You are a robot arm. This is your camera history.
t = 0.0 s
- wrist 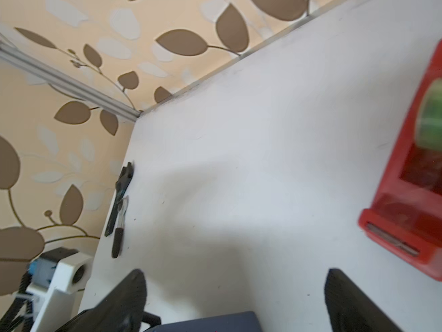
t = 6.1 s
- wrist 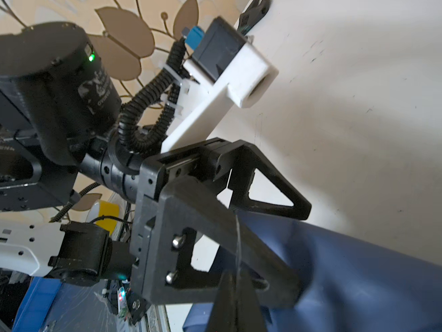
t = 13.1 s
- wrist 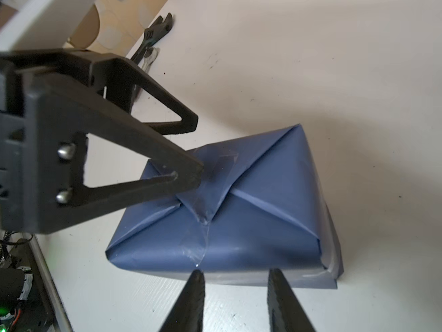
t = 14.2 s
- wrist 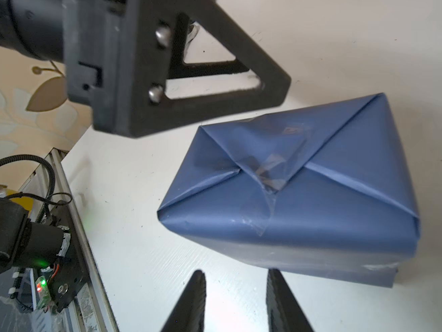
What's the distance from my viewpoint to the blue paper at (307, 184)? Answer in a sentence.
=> I'd estimate 113 mm.
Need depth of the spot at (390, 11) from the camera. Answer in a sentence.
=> It's about 278 mm away.
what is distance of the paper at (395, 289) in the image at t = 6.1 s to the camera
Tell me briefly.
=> Roughly 83 mm from the viewpoint.
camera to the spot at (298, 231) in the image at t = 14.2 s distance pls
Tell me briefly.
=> Maybe 107 mm.
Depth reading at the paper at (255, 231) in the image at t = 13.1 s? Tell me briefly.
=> Approximately 118 mm.
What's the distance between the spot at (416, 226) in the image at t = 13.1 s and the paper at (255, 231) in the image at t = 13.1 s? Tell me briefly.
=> Close to 176 mm.
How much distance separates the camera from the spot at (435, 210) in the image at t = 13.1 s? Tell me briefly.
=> Maybe 190 mm.
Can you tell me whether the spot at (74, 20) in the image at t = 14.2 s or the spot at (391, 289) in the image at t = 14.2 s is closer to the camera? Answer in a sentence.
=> That's the spot at (74, 20) in the image at t = 14.2 s.
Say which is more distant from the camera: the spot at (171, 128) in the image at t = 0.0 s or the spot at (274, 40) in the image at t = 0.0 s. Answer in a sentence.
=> The spot at (171, 128) in the image at t = 0.0 s is more distant.
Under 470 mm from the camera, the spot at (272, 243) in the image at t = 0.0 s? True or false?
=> true
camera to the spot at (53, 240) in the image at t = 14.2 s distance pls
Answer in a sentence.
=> It's about 399 mm away.
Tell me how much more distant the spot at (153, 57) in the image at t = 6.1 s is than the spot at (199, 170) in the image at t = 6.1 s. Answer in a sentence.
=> My estimate is 437 mm.
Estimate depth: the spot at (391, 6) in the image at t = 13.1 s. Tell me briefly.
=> Around 285 mm.
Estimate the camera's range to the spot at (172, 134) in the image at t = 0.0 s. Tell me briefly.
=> Estimated at 572 mm.
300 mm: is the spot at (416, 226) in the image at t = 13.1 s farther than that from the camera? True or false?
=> false
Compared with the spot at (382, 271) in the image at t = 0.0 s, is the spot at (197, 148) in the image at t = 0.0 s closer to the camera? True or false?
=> false
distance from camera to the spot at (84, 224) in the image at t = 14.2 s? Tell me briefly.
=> Somewhere near 440 mm.
